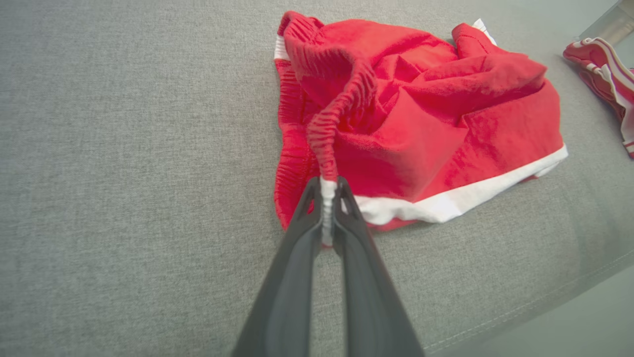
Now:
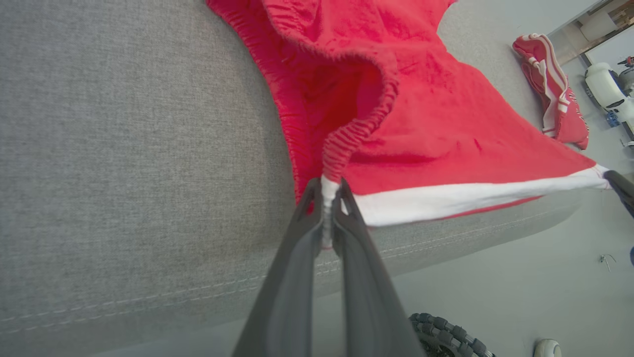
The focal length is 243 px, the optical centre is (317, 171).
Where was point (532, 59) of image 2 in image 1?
[591, 66]
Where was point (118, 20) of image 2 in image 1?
[181, 152]
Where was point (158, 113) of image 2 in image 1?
[223, 233]
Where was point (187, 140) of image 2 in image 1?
[251, 253]
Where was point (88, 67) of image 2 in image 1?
[162, 203]
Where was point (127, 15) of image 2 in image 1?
[188, 146]
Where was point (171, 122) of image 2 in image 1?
[235, 239]
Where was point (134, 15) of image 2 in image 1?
[194, 144]
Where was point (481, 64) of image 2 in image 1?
hidden
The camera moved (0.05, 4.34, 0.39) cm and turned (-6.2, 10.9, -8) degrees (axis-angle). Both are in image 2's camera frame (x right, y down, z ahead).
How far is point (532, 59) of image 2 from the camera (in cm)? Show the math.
Match in image 1: (591, 66)
Lens distortion: too large to triangulate
Depth by eye ~ 37.7 cm
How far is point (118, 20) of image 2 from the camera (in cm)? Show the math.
Match in image 1: (181, 152)
Lens distortion: too large to triangulate
Depth by eye ~ 13.0 cm
